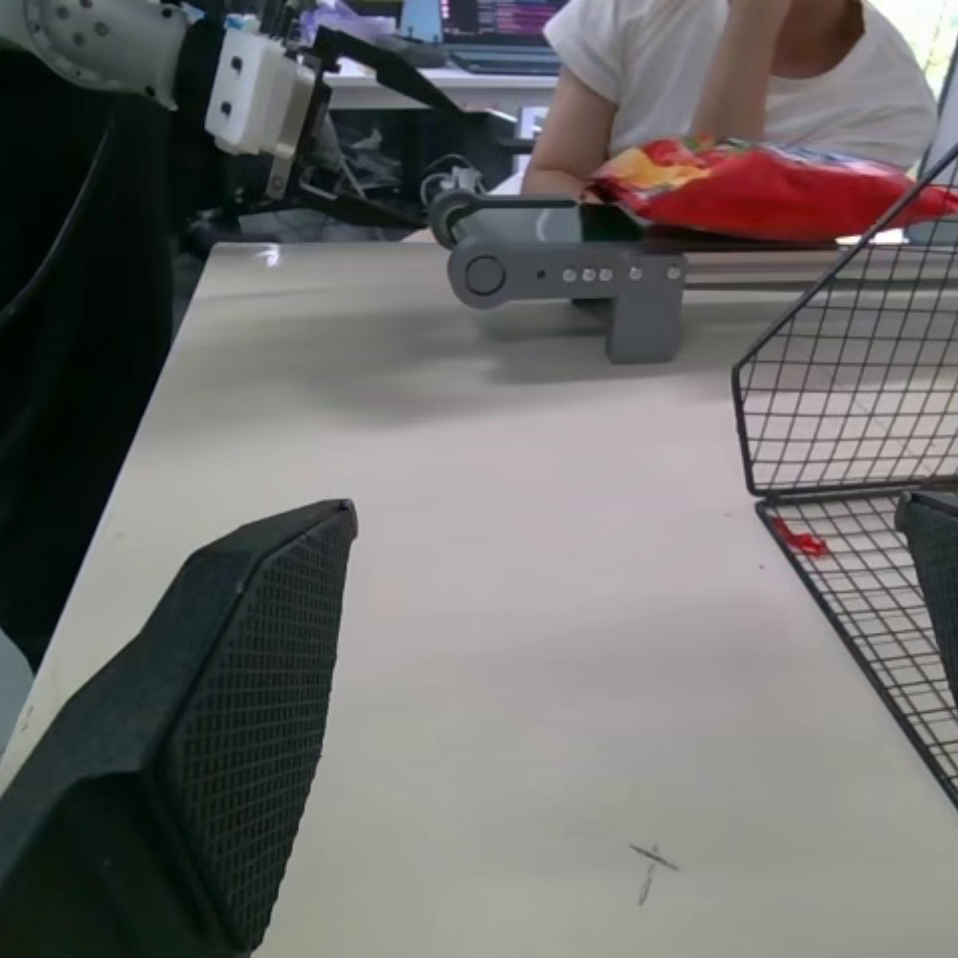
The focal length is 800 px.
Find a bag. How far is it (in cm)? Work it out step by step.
Position in the image: (744, 189)
Endpoints: (745, 235), (757, 146)
Size in pixels = sqrt((757 - 745)^2 + (235 - 146)^2) = 90 px
Real size: about 5.2 cm
Depth = focal length * real size / size in pixels = 800 * 5.2 / 90 = 46.2 cm
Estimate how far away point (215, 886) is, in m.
0.06
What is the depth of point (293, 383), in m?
0.43
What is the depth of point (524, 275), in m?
0.44
